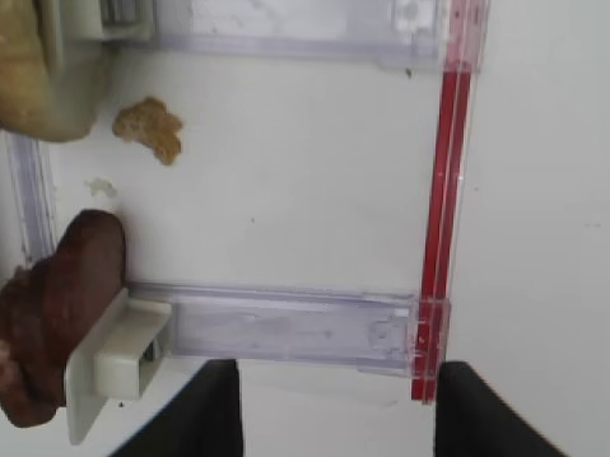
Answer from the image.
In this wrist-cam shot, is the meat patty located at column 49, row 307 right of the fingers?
No.
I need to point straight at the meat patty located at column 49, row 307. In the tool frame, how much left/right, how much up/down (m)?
You'd move 0.097 m to the left and 0.025 m down.
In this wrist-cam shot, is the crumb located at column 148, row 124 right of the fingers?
No.
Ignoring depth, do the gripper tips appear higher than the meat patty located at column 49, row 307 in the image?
No.
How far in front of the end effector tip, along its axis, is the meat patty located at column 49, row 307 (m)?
0.089 m from the fingertips.
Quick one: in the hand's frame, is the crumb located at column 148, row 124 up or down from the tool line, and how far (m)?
The gripper's vertical error to the crumb located at column 148, row 124, expressed in its own frame, is 0.028 m up.
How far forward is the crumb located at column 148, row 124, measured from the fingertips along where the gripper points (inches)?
Roughly 5.4 in.
